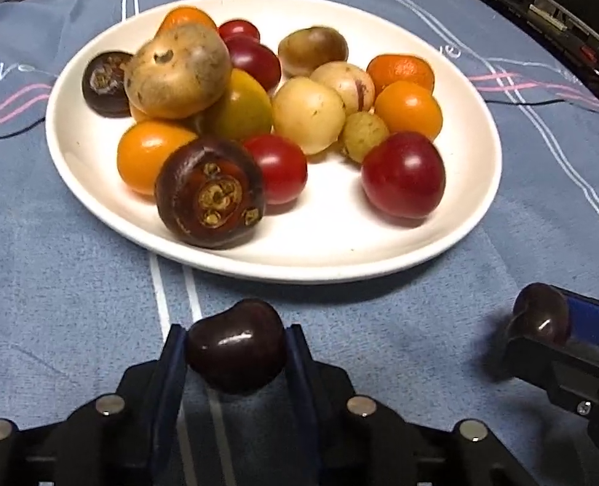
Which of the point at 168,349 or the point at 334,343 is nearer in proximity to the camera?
the point at 168,349

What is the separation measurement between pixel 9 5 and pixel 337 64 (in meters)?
0.441

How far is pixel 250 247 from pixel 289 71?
132 millimetres

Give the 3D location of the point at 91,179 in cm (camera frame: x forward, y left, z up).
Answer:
(14.6, 9.0, 2.8)

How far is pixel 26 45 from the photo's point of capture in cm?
24.1

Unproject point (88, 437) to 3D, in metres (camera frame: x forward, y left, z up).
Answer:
(0.060, 0.041, -0.040)

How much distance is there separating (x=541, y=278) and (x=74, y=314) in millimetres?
233

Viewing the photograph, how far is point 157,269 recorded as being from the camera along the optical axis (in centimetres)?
14.9

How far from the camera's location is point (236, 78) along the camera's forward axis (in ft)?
0.518

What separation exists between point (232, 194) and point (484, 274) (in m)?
0.130

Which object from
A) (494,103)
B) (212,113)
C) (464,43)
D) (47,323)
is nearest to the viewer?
(47,323)

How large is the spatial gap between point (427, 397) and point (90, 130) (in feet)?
0.683

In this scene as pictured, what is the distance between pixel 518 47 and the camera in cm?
36.8

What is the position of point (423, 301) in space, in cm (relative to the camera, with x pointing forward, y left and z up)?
(16.2, -5.6, -2.6)

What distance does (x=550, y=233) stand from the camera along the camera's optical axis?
201 mm

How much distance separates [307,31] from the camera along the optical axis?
205mm

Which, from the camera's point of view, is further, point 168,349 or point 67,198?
point 67,198

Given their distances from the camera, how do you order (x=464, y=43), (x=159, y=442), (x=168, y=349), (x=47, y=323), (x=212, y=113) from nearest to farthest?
(x=159, y=442) < (x=168, y=349) < (x=47, y=323) < (x=212, y=113) < (x=464, y=43)

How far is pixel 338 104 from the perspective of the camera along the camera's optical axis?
17.2 centimetres

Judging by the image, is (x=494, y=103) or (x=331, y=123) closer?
(x=331, y=123)

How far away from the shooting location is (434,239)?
0.146m

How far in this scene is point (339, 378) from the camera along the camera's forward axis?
0.097 m

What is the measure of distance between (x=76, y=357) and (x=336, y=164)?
153 mm
